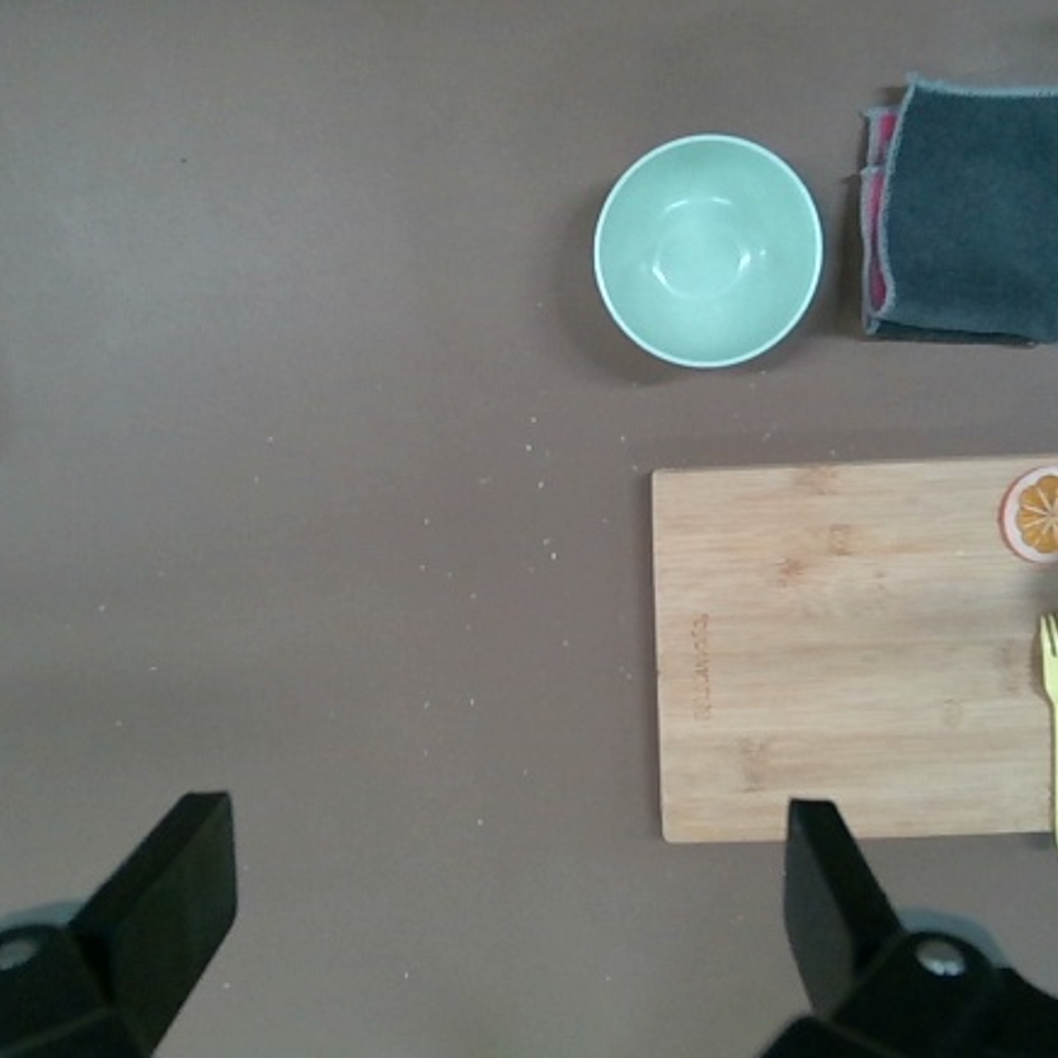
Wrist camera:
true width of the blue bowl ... 11.9 cm
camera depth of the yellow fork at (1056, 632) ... 55.5 cm
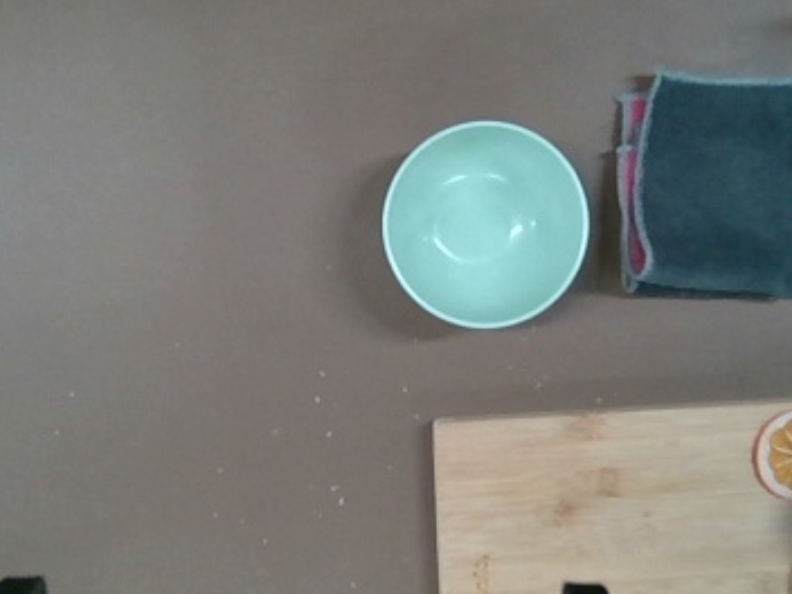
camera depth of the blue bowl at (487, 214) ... 54.1 cm
